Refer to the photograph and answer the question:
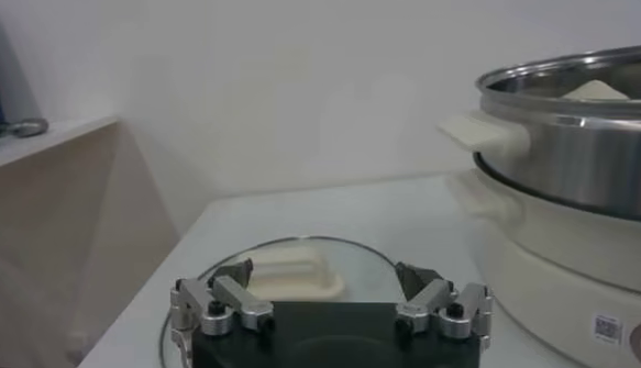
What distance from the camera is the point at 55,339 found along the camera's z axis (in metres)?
0.970

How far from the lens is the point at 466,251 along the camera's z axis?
1.519 ft

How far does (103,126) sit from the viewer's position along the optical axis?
2.358 feet

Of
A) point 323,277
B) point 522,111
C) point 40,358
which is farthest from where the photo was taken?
point 40,358

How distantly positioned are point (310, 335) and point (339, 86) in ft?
1.825

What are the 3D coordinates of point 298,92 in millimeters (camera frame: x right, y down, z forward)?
(-40, -166, 656)

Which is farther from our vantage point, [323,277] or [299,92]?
[299,92]

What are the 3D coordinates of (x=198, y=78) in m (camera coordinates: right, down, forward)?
(-0.227, -0.196, 0.664)

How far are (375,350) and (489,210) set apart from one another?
21.2 centimetres

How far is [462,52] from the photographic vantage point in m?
0.606

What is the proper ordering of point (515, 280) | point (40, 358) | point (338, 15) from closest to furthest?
point (515, 280)
point (338, 15)
point (40, 358)

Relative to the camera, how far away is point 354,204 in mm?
627

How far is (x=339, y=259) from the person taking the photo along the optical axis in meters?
0.487

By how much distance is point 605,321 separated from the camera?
10.41 inches

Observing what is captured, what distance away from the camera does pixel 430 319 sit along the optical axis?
0.150 metres

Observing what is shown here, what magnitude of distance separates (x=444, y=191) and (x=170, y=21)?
56.5 cm

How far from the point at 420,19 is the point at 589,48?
0.278 metres

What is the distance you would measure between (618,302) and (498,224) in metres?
0.098

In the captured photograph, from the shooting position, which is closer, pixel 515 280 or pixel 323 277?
pixel 515 280

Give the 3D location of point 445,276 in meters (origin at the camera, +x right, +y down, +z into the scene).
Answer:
(0.146, 0.108, 0.426)

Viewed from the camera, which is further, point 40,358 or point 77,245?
point 40,358

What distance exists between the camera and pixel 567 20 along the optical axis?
57.6cm

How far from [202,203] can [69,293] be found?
0.476 metres
